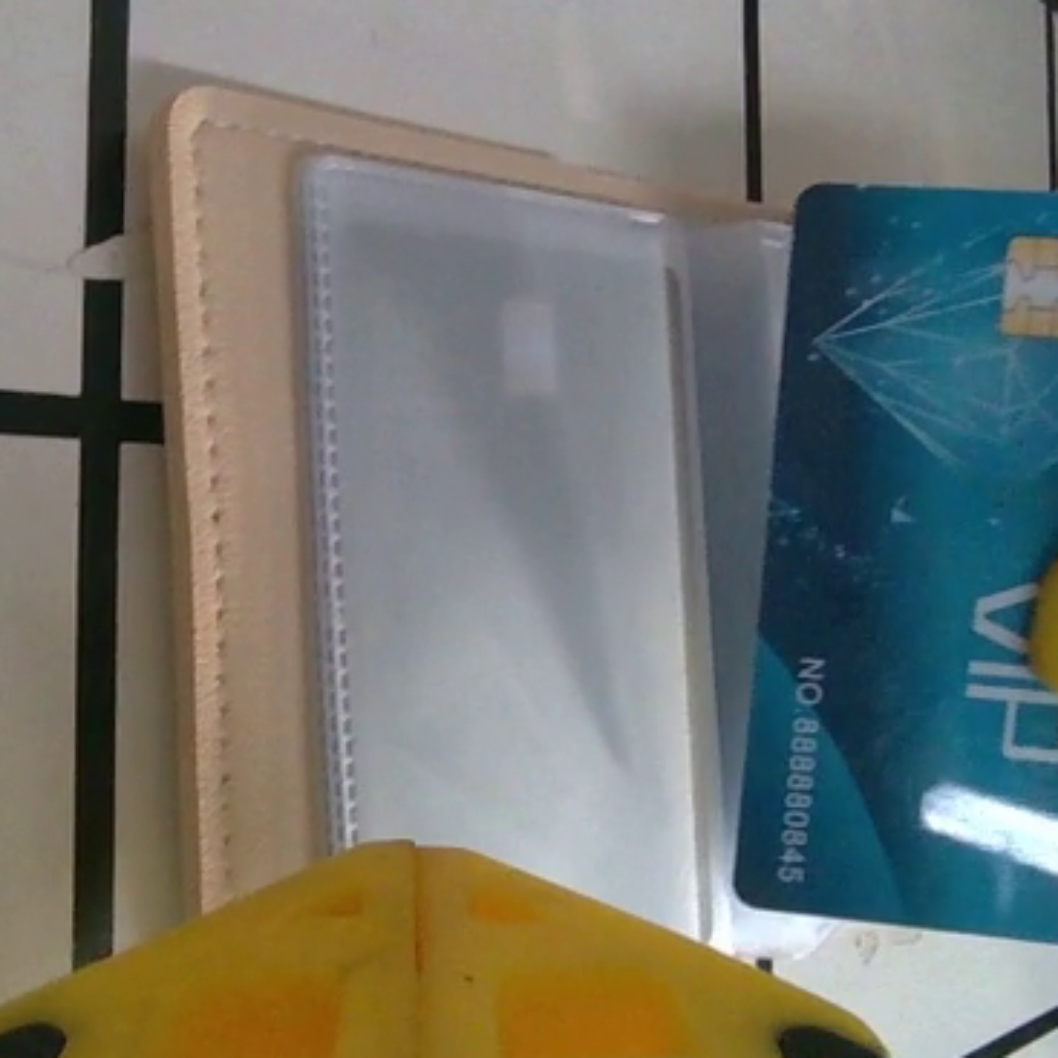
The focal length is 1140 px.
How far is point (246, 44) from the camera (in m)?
0.115
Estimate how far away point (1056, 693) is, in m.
0.128
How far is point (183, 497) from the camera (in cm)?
10.5
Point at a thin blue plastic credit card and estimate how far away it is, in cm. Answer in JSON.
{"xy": [998, 575], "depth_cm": 13.0}
